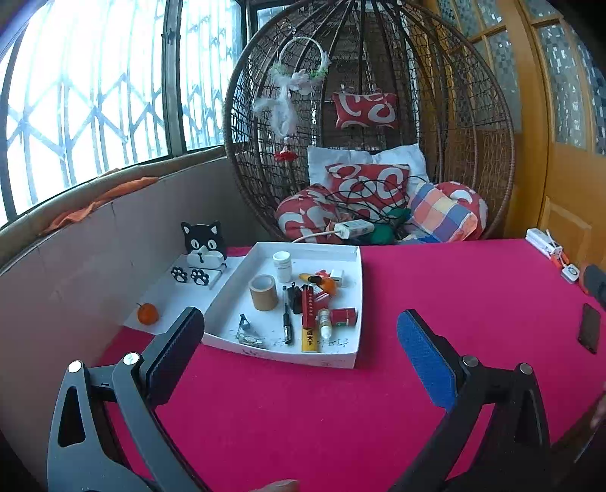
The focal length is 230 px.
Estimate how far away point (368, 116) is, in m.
0.927
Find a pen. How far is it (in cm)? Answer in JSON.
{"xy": [287, 318], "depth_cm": 38.7}
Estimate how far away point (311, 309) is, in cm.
36.4
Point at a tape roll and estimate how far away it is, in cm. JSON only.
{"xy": [263, 292], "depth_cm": 39.7}
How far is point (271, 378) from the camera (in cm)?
29.3
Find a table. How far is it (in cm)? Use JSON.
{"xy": [455, 303], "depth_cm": 37.4}
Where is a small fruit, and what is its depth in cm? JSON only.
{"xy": [147, 313], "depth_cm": 37.3}
